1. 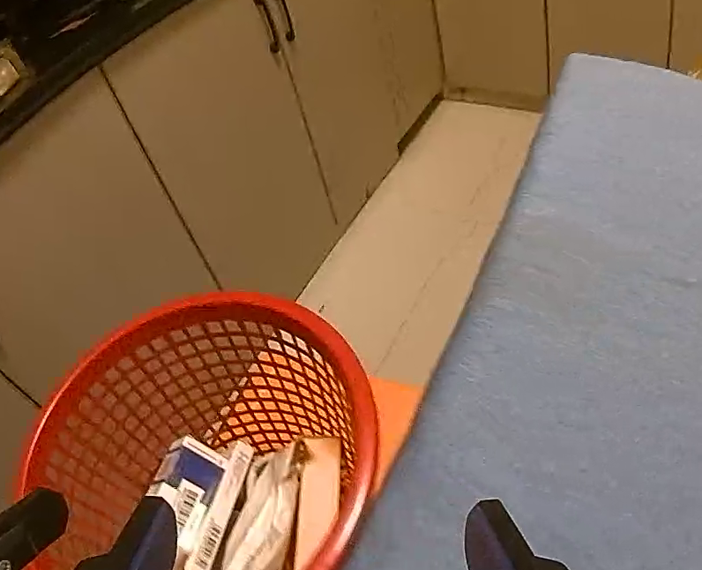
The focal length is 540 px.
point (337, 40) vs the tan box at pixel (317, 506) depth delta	0.86 meters
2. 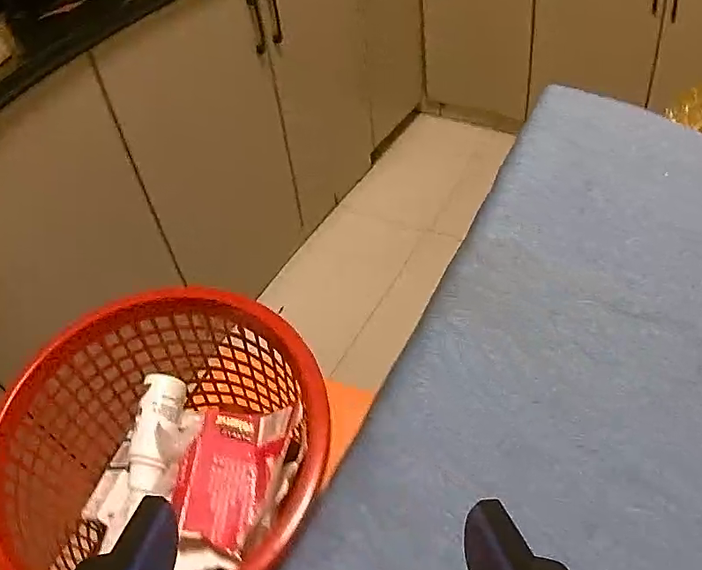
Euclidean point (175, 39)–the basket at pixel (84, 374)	0.67 meters
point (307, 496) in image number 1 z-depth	0.29 meters
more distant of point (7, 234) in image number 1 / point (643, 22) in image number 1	Point (643, 22) in image number 1
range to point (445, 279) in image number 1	1.25 meters
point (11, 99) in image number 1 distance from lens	0.56 meters
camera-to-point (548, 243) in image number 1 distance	0.29 meters
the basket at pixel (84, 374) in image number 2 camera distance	0.32 meters
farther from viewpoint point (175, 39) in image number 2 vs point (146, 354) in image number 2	Point (175, 39) in image number 2
